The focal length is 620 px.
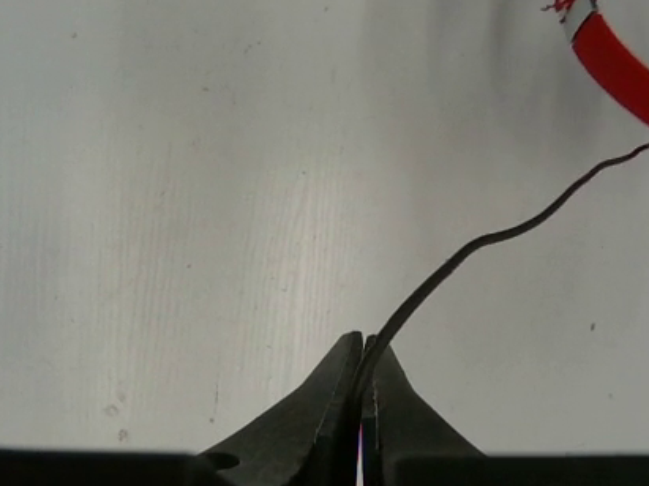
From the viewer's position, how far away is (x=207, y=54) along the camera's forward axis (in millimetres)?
342

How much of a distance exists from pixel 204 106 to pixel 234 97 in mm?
18

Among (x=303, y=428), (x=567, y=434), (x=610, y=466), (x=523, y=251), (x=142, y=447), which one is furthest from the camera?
(x=567, y=434)

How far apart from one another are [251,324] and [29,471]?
1.084 ft

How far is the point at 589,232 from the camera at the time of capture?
49.0cm

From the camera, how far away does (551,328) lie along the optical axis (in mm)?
479

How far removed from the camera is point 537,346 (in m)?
0.472

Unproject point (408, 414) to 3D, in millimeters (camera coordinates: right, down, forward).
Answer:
(13, 26, 93)

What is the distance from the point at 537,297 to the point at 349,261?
17.2cm

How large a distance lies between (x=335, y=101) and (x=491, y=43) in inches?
5.21

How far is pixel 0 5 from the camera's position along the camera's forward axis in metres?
0.298

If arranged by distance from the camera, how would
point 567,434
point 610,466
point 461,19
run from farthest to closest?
point 567,434 → point 461,19 → point 610,466

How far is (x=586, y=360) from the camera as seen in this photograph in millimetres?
501

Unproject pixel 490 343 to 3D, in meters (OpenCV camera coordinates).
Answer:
(0.124, 0.075, 0.449)

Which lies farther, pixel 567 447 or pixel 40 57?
pixel 567 447

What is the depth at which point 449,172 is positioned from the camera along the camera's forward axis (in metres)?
0.419

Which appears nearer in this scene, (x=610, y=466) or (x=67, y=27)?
(x=610, y=466)

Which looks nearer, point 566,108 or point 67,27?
point 67,27

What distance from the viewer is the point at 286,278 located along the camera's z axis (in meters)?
0.371

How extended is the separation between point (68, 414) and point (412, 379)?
21.4 cm

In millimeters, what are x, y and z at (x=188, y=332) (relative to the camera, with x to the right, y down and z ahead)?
(-74, 50, 347)

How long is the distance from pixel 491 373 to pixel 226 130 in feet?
0.857

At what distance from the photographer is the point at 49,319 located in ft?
1.035
